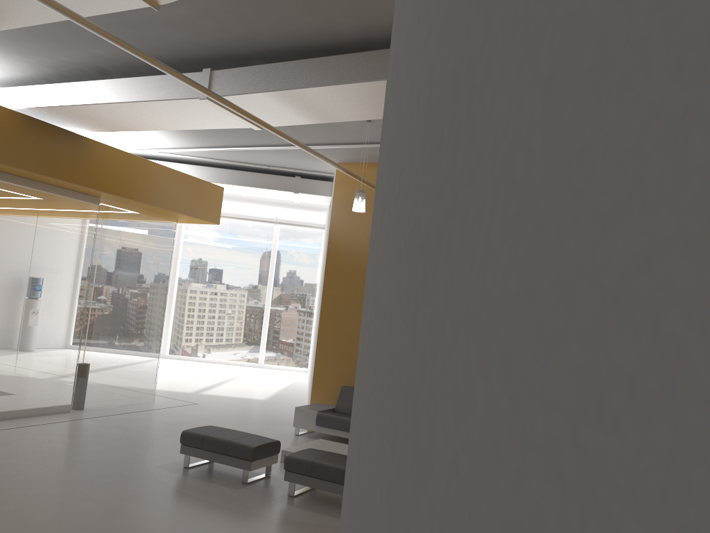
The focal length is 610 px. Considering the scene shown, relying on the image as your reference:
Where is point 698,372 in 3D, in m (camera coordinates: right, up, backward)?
(0.20, -0.06, -0.35)

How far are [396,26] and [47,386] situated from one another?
838cm

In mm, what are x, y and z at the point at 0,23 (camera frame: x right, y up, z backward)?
(-3080, 2111, -5340)

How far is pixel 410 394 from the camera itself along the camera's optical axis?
1243 millimetres

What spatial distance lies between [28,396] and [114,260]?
238 cm

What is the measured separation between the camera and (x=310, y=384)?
453 inches

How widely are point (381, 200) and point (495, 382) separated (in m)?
1.59

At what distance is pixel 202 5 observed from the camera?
546cm

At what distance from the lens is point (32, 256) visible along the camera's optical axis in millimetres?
8556

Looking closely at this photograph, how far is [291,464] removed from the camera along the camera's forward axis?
630cm

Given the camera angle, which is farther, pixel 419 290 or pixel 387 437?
pixel 387 437

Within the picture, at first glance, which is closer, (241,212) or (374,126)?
(374,126)

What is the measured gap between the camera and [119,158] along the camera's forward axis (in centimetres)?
918

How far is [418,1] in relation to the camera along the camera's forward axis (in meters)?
1.83

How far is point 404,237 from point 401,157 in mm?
342

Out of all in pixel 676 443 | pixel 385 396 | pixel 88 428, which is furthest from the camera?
pixel 88 428

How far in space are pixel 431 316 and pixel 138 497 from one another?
219 inches

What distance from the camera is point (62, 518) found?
510 cm

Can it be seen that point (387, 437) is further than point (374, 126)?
No

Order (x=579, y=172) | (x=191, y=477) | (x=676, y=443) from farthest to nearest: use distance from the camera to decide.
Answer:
(x=191, y=477) > (x=579, y=172) > (x=676, y=443)

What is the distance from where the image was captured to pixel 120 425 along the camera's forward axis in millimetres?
8766

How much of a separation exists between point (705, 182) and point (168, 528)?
18.2ft

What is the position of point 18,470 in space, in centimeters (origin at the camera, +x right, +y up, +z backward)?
(-341, -206, -623)
